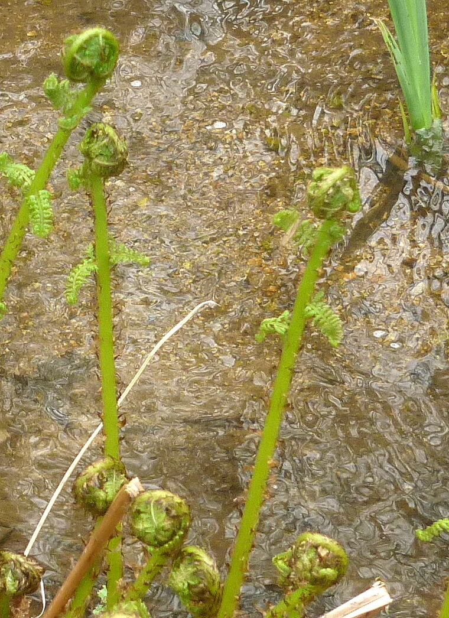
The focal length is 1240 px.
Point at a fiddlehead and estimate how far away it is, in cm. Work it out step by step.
Location: (312, 562)
Edges: (277, 569), (346, 555)
Size in the image = √((346 − 277)² + (569 − 555)²) = 70 px
Real size ≈ 3.8 cm
Distance from the camera = focal length × real size / size in the image = 1240 × 3.8 / 70 = 67.3 cm
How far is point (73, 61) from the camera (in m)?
0.67
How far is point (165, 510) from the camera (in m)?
0.68
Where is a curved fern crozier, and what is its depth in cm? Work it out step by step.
Location: (160, 520)
Edges: (141, 493), (178, 546)
Size in the image = √((178 − 141)² + (546 − 493)²) = 65 px
Real size ≈ 3.5 cm
Distance from the camera = focal length × real size / size in the image = 1240 × 3.5 / 65 = 66.8 cm
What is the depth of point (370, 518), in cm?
107.0
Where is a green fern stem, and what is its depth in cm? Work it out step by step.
Location: (107, 361)
Edges: (97, 175), (116, 602)
Size in the image = √((116 − 97)² + (602 − 175)²) = 427 px
Real size ≈ 25.5 cm
Distance from the camera = focal length × real size / size in the image = 1240 × 25.5 / 427 = 74.1 cm
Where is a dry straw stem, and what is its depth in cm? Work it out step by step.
Location: (101, 425)
Edges: (23, 552), (205, 300)
Size in the image = √((205 − 23)² + (552 − 300)²) = 311 px
Real size ≈ 20.2 cm
Distance from the camera = focal length × real size / size in the image = 1240 × 20.2 / 311 = 80.5 cm
